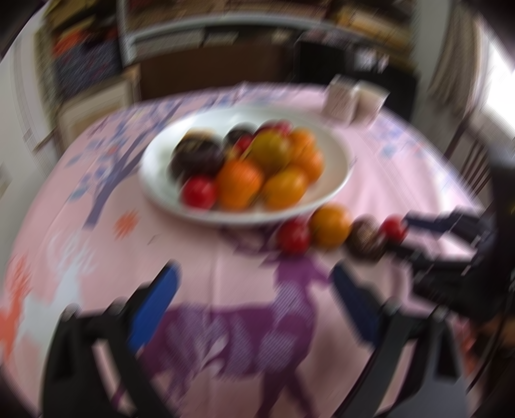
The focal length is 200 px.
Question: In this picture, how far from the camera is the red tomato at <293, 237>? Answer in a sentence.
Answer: It's roughly 15.3 centimeters from the lens.

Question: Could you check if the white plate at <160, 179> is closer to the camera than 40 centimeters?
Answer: Yes

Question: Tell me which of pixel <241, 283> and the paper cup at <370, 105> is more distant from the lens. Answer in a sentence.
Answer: I'd go with the paper cup at <370, 105>.

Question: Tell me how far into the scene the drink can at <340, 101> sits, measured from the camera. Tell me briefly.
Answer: Somewhere near 31.4 centimeters.

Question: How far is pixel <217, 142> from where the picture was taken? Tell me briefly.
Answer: Around 15.8 centimeters.

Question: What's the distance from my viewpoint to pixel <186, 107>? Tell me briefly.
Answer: Roughly 38.1 centimeters from the viewpoint.

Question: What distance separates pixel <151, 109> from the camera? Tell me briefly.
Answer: Roughly 38.8 centimeters.

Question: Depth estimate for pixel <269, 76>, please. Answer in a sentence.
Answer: I'd say 89.7 centimeters.

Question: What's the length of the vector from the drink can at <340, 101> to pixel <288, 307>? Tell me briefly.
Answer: Roughly 36.5 centimeters in a straight line.

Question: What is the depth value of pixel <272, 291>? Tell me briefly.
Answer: About 14.7 centimeters.

